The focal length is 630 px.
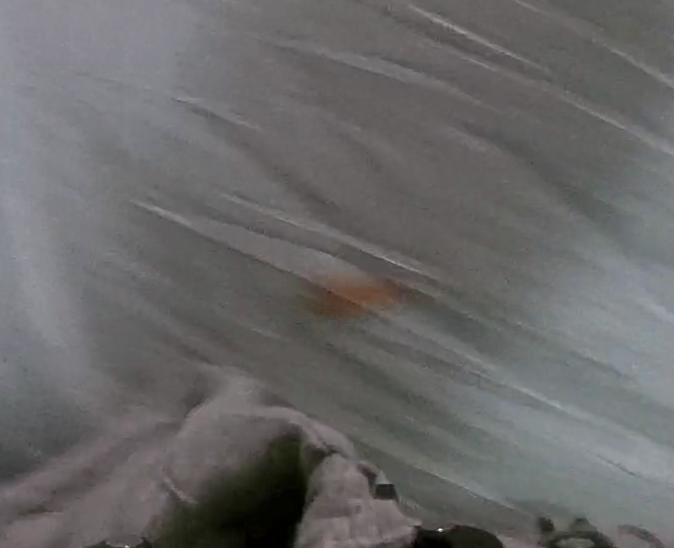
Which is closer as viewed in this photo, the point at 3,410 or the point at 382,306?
the point at 382,306

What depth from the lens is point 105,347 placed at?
1.514 feet

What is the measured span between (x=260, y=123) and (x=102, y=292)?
7.00 inches

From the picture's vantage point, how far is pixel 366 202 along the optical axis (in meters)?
0.384

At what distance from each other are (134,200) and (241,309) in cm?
11.0

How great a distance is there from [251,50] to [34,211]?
214mm

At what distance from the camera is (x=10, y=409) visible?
501 millimetres

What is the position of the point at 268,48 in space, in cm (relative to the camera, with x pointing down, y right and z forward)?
(-14.3, -4.3, 37.7)

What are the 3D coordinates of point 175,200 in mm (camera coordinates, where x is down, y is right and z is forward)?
(-52, -110, 416)

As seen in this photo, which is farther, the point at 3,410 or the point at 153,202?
the point at 3,410

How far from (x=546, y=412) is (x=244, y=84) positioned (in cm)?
29.0

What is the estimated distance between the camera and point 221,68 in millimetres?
386

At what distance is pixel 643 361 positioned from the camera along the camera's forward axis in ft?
1.214

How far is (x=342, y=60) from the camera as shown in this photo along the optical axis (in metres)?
0.368

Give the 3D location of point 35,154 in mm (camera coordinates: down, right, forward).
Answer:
(-96, -230, 436)

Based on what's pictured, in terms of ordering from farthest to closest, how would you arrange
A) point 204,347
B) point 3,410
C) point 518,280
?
point 3,410 > point 204,347 > point 518,280

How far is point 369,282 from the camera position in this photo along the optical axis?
396 millimetres

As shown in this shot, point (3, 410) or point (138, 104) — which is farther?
point (3, 410)

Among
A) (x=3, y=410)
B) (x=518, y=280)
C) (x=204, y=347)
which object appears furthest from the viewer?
(x=3, y=410)

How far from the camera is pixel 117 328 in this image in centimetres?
45.5

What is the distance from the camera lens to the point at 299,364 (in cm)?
42.5

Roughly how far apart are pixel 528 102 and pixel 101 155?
0.290 metres

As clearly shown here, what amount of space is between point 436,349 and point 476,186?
108mm
